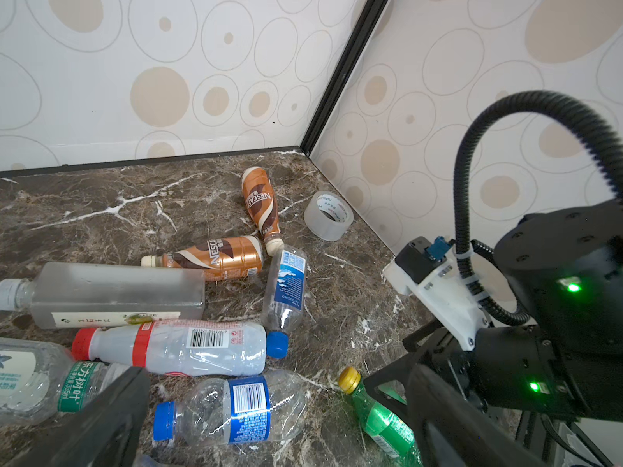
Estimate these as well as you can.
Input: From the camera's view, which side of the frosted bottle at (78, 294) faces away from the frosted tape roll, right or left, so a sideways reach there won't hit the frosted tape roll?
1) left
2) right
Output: 1) left
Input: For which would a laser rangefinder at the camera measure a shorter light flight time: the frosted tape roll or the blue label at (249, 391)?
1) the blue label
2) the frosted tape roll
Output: 1) the blue label
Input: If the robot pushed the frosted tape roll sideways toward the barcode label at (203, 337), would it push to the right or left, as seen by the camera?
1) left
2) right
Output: 1) left
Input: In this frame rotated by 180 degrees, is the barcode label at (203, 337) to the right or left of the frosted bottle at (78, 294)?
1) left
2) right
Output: 1) left
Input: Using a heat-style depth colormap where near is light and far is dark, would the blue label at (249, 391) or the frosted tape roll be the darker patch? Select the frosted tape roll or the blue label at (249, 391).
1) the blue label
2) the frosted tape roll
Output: 2) the frosted tape roll
